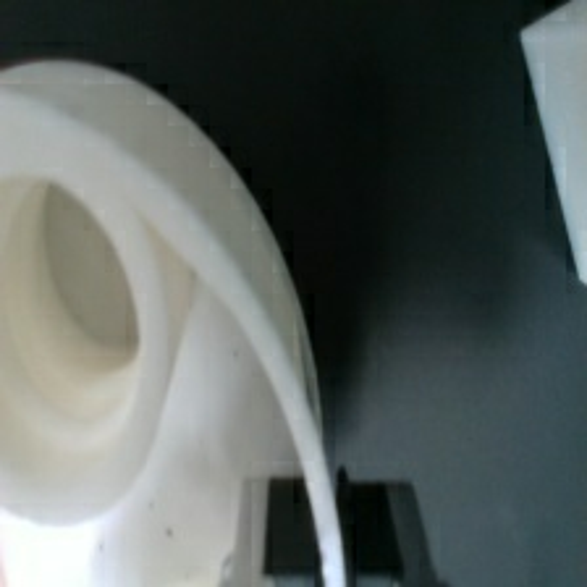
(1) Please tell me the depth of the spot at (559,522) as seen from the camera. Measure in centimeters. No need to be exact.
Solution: Depth: 11 cm.
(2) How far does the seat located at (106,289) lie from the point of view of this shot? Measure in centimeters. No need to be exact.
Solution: Depth: 8 cm.
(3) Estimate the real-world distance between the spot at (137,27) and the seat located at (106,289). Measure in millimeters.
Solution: About 28 mm apart.
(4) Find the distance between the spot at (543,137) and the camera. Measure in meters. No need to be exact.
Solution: The camera is 0.09 m from the spot at (543,137).
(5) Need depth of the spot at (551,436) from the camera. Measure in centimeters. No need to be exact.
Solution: Roughly 10 cm.
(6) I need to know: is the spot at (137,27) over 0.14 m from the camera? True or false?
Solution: False.
